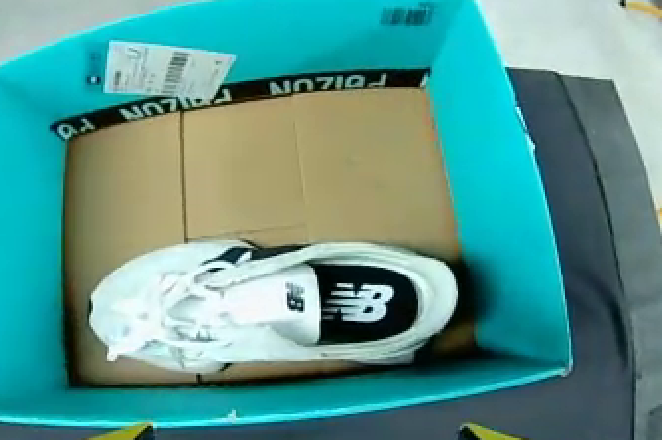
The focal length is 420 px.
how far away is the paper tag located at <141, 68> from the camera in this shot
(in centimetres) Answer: I'd say 30.5 centimetres.
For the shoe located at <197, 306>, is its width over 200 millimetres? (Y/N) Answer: N
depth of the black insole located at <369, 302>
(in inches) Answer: It's 12.5 inches away.
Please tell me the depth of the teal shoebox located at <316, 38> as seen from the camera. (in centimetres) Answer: 30.4 centimetres or so.
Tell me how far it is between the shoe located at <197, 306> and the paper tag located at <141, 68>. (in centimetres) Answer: About 21.1 centimetres apart.
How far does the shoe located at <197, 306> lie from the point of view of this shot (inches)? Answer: About 11.3 inches from the camera.
